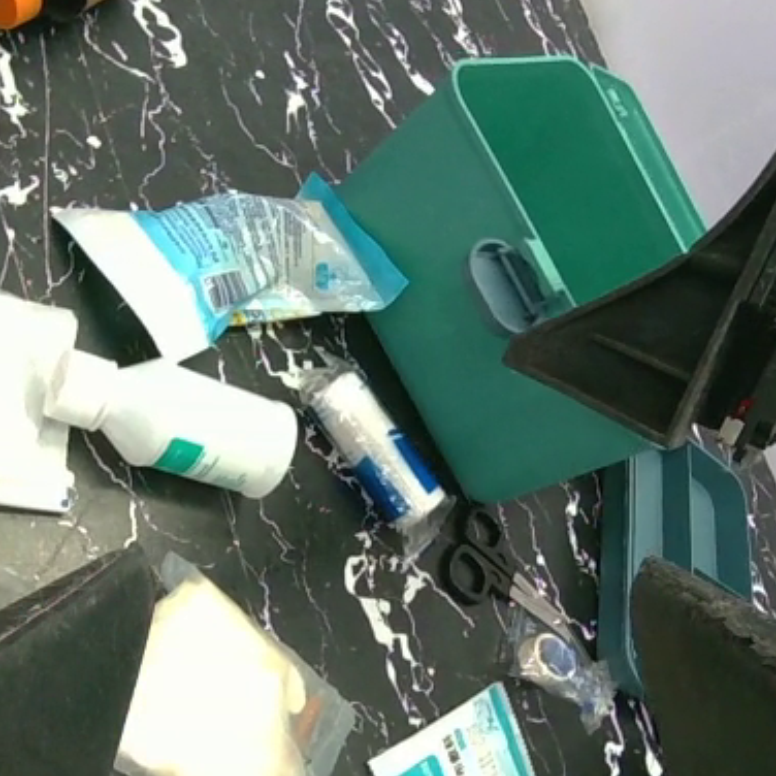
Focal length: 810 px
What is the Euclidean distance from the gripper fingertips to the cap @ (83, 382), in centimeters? approximately 20.5 cm
